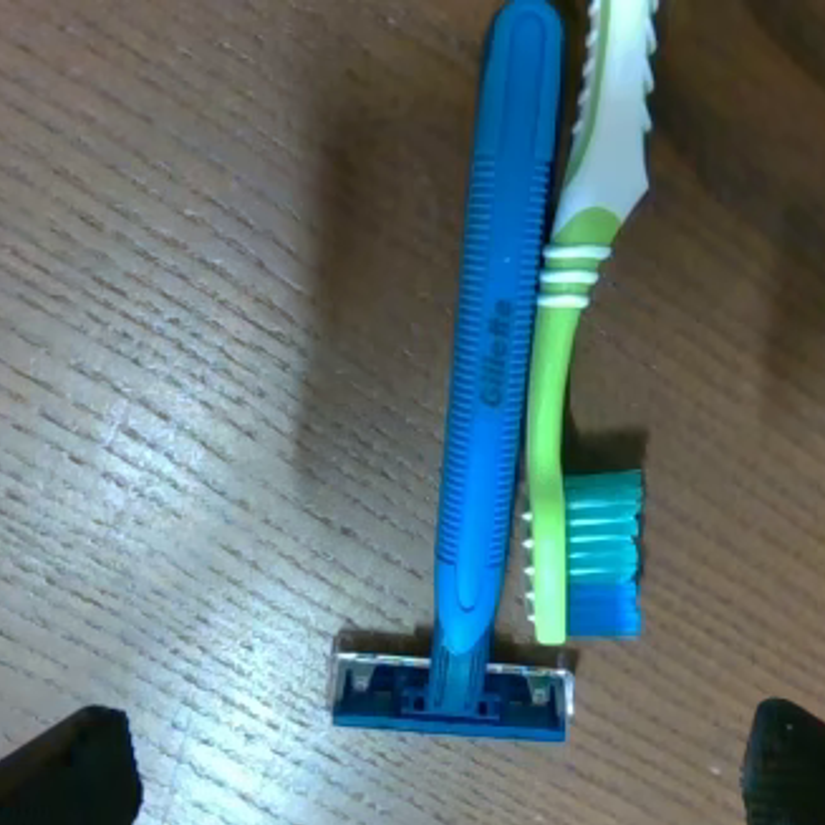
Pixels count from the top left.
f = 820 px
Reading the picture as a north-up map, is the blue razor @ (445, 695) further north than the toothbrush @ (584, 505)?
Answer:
no
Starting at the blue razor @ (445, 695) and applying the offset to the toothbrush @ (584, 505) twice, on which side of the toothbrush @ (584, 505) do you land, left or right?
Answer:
right
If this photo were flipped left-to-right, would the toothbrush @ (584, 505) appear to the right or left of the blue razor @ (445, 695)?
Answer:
left
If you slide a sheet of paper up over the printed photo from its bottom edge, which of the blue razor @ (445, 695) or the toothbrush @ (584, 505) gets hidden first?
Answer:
the blue razor
